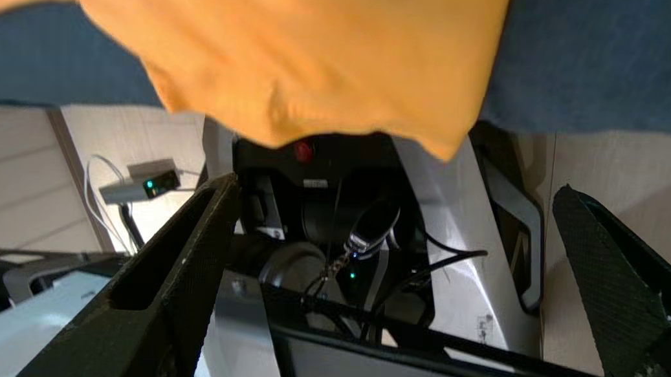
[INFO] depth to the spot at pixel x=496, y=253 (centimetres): 51.1
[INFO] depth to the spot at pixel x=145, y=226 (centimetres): 140.2
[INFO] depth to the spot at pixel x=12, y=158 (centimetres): 127.4
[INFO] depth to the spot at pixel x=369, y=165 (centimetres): 56.5
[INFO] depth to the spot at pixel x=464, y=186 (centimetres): 47.1
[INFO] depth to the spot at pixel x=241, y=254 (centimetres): 43.8
